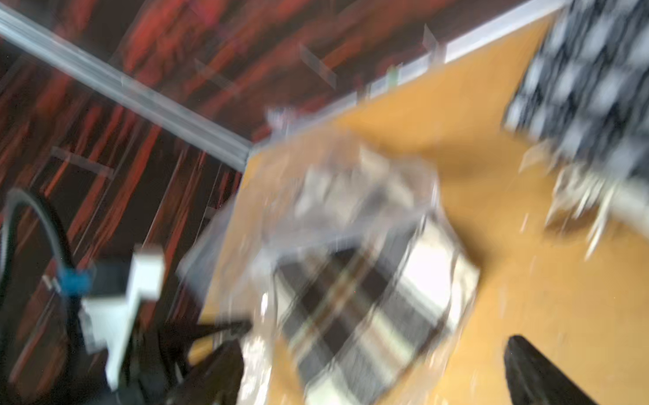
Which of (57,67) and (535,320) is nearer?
(535,320)

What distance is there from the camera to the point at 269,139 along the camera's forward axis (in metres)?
0.888

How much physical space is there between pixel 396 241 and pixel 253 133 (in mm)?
629

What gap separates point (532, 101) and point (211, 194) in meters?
0.898

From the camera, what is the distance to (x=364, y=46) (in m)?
0.564

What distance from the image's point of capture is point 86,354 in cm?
26.7

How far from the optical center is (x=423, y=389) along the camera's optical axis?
35.1cm

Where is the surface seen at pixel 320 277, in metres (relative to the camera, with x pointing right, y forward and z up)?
(-0.002, 0.504, -0.115)

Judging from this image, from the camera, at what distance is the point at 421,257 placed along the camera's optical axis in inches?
14.76

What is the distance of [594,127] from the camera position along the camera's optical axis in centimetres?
20.5

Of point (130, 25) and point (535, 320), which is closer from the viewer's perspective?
point (535, 320)

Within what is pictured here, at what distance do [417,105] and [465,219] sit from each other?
23.8 centimetres

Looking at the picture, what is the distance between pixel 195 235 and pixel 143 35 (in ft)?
1.599

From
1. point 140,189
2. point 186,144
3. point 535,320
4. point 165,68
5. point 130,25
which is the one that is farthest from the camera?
point 186,144

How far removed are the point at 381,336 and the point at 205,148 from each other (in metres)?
0.790

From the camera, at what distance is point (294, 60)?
62.7cm

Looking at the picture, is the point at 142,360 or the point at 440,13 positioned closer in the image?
the point at 142,360

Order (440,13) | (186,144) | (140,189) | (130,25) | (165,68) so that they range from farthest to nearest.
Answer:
(186,144)
(140,189)
(165,68)
(130,25)
(440,13)

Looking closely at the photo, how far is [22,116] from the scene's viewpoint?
0.711m

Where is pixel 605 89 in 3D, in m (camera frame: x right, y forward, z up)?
(0.217, 0.199, 0.081)

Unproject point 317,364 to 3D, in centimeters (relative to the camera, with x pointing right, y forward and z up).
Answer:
(-0.7, 44.8, -21.9)

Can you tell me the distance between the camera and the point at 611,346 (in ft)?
0.801

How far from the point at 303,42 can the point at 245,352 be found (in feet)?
1.768
